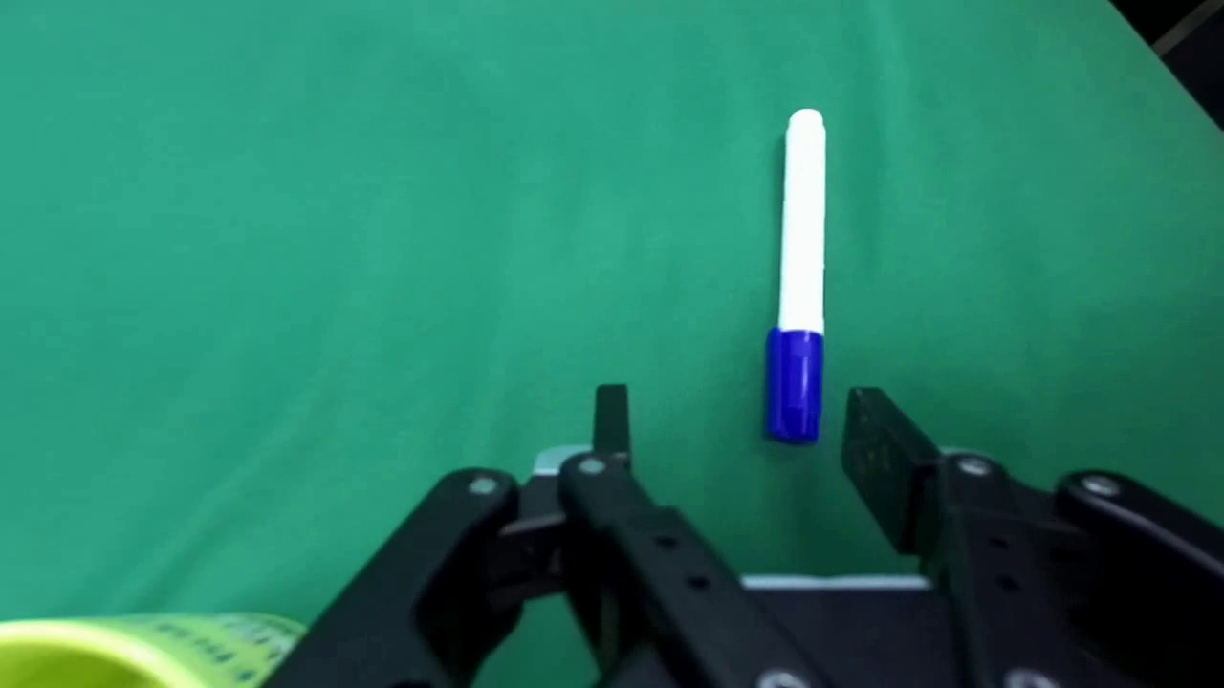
- If this photo were flipped left-to-right, on which side would the yellow-green mug appear, left or right?
- right
- If y counts upward from the bottom of the image, does max(y of the dark blue cap at pixel <797, 345>, y of the yellow-green mug) equal the y of the dark blue cap at pixel <797, 345>?
- yes
- Would the dark blue cap at pixel <797, 345> need a longer hook than the yellow-green mug to pull it in to the camera?
- yes
- In the camera image, which one lacks the other on its left side: the dark blue cap at pixel <797, 345> or the yellow-green mug?
- the yellow-green mug
- Assuming they are the same real size, which would fill more of this camera's frame, the dark blue cap at pixel <797, 345> or the yellow-green mug?
- the yellow-green mug
